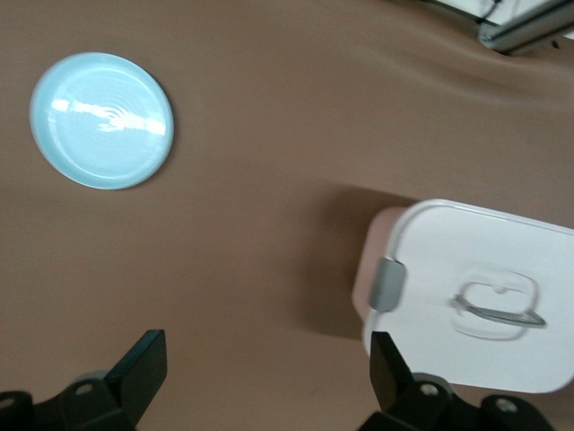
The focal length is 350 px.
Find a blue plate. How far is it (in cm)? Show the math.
Location: (101, 119)
Opposite edges: (72, 179), (131, 62)
Apparent span = √((131 − 72)² + (179 − 62)²) = 131 px
True span ≈ 18.5 cm
Distance = focal length × true span ÷ apparent span = 350 × 18.5 ÷ 131 = 49.4 cm
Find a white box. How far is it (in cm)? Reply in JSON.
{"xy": [475, 293], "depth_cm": 44.9}
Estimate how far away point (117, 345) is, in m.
0.551
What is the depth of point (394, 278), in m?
0.429
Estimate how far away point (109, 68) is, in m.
0.479
